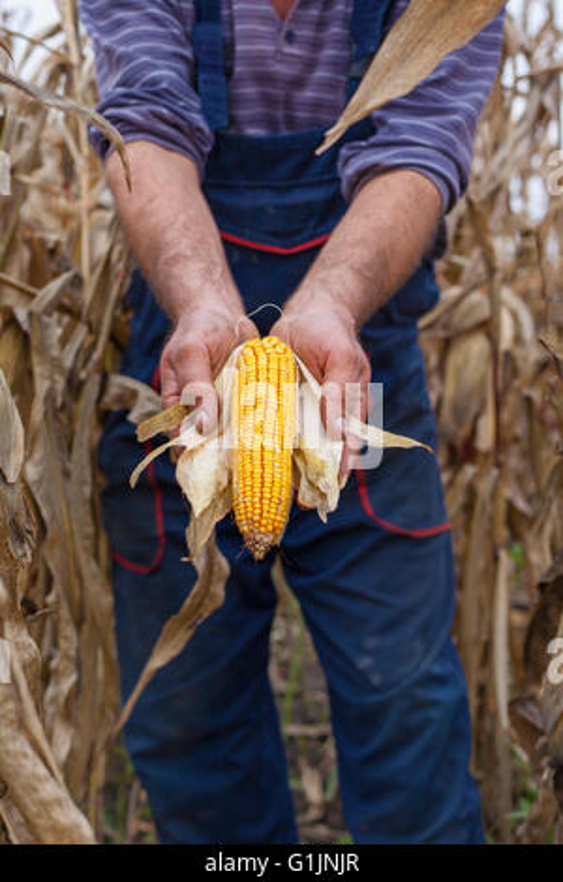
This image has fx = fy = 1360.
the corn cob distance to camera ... 1.12 m
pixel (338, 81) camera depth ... 1.46 m
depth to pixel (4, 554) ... 1.12 m
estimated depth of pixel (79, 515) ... 1.48 m
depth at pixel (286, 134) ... 1.46 m
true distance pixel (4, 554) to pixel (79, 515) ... 0.36 m
